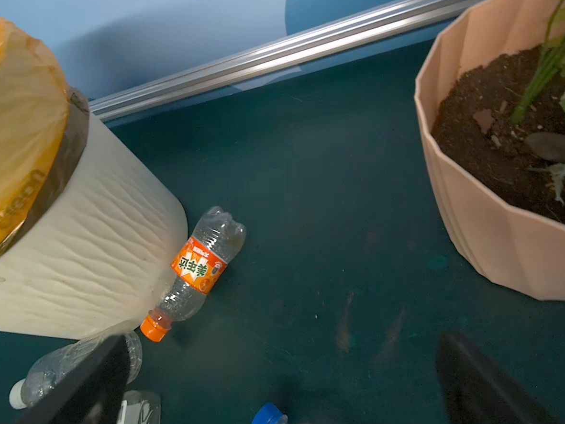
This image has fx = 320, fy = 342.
<question>Tell me which of the spot at pixel (7, 417) and the spot at pixel (354, 358) is more distant from the lens.</question>
<answer>The spot at pixel (7, 417).</answer>
<question>Please compute the straight-line distance between the spot at pixel (530, 72) and the spot at pixel (383, 42). (Unit: cm)</question>
<answer>26.3 centimetres.</answer>
<question>Which sits further from the lens, the spot at pixel (477, 368) or the spot at pixel (313, 241)?</question>
<answer>The spot at pixel (313, 241).</answer>
